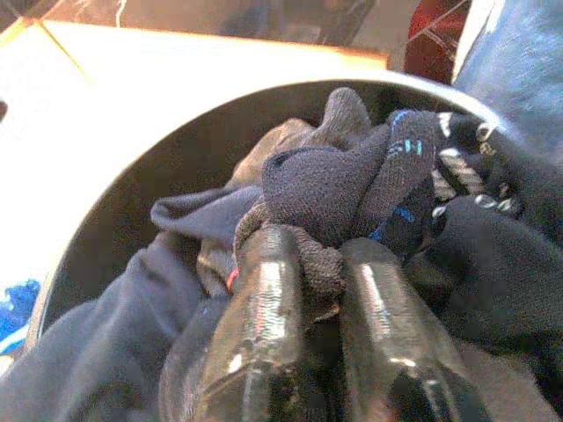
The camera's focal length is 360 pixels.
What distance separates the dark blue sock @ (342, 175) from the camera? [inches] 3.8
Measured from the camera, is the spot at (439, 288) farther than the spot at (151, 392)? No.
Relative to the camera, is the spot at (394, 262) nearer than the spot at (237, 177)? Yes.
